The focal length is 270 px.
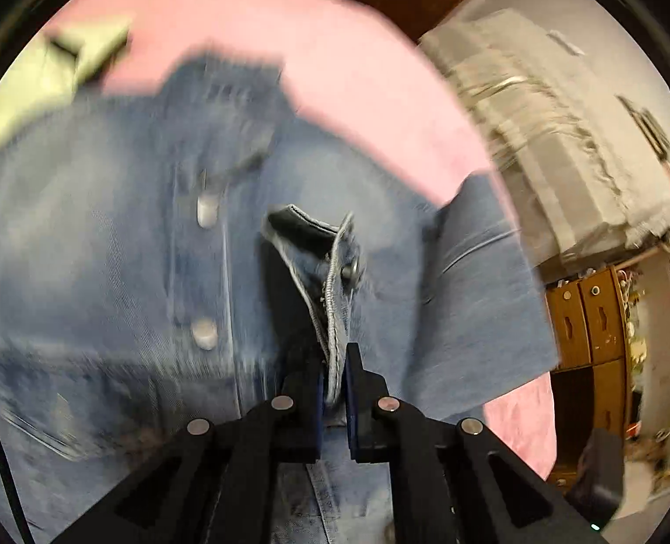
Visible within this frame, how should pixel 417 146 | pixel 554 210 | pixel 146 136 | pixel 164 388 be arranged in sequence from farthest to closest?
pixel 554 210, pixel 417 146, pixel 146 136, pixel 164 388

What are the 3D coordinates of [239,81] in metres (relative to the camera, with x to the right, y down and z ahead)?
(-0.096, -0.198, 0.214)

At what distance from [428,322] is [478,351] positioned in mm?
48

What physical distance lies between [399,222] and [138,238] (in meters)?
0.228

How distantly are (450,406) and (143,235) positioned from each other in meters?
0.247

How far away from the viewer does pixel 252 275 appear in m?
0.173

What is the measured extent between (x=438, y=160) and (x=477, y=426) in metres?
0.393

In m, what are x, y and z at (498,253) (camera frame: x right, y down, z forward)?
(0.130, -0.016, 0.187)

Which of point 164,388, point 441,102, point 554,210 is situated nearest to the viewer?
point 164,388

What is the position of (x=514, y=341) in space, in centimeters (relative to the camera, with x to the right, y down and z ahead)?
(14.9, 5.6, 18.1)

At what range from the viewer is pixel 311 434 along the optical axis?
0.227 feet

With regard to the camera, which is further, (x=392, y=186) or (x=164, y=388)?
(x=392, y=186)

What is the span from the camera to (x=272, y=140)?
0.707ft

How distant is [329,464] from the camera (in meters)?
0.148

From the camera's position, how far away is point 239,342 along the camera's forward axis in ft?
0.490

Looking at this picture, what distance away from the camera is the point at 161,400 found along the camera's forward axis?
0.119 m

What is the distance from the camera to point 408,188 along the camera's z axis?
295mm

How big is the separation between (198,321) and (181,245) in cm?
5.2

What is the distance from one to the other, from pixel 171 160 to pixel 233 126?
6.6cm

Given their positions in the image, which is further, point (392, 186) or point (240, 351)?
point (392, 186)

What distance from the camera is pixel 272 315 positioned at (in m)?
0.169

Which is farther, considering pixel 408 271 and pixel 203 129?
pixel 408 271

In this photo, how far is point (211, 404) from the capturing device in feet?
0.412
